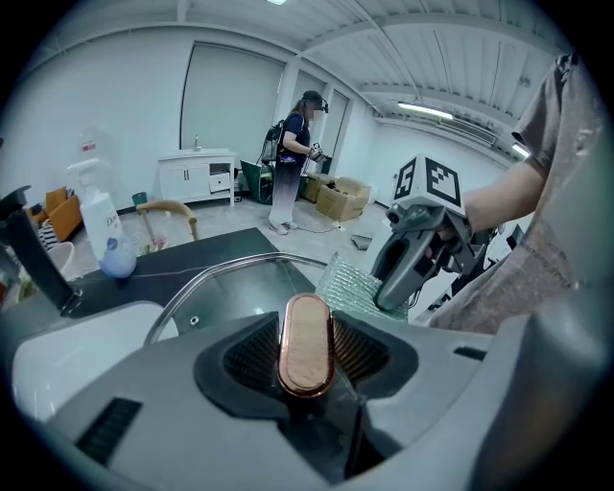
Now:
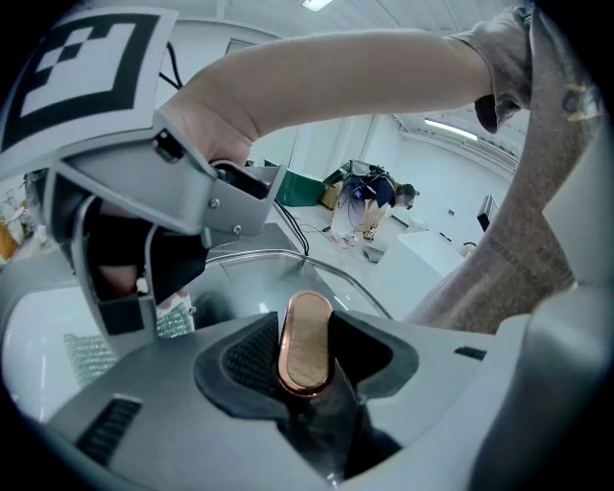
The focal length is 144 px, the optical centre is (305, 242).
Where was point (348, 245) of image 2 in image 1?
[336, 235]
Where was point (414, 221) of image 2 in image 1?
hidden
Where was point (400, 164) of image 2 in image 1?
[378, 150]
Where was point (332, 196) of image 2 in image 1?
[313, 188]
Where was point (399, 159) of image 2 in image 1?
[376, 145]
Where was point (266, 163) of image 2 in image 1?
[242, 164]
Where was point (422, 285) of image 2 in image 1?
hidden
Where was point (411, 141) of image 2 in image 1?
[386, 126]
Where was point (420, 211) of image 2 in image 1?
hidden
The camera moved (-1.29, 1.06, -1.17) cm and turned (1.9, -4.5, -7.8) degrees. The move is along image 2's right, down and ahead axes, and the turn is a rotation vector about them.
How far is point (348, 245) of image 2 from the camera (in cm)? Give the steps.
Match in image 1: (336, 235)
Lens distortion: small
Corrected for the turn = (336, 235) rotated by (-1.9, 4.5, 7.8) degrees = (348, 245)
Parallax in x = 348 - 348 = 0 px, too small to triangulate
Estimated depth ≈ 199.7 cm
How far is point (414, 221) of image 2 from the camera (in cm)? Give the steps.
Match in image 1: hidden, so can't triangulate
Estimated depth ≈ 286.8 cm
